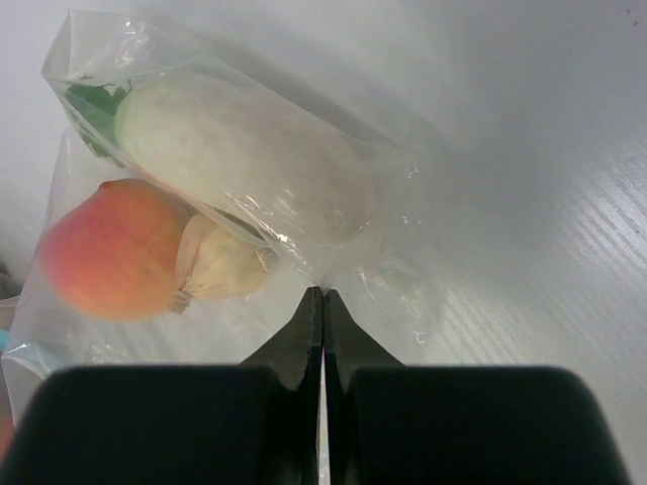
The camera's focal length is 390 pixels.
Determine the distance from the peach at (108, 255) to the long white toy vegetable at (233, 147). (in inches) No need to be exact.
~3 in

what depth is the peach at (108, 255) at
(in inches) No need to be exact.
The peach at (108, 255) sits about 7 in away.

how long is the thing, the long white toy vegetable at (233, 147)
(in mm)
Maybe 126 mm.

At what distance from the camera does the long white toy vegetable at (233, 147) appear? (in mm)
It's 164 mm away.

